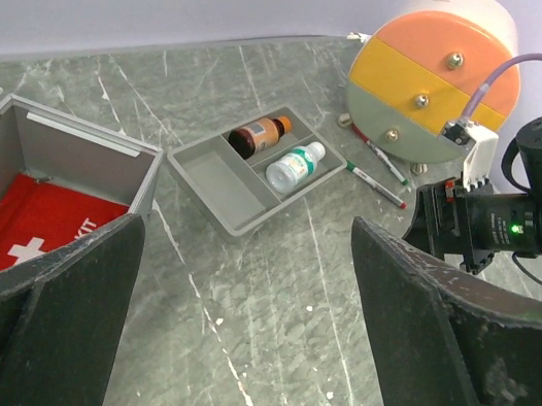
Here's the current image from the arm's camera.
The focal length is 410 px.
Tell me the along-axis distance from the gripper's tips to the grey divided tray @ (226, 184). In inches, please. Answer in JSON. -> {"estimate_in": 10.6}
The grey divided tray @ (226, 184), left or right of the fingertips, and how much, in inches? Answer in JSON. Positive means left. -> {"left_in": 2.2}
